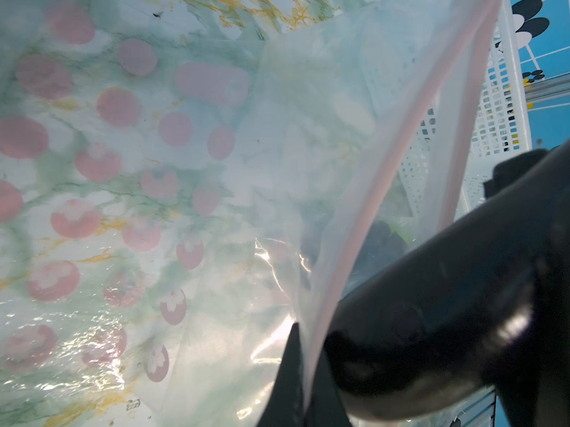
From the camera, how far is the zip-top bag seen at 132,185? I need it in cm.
I'd estimate 19.8cm.
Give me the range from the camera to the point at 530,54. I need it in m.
About 0.503m.
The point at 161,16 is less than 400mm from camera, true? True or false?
True
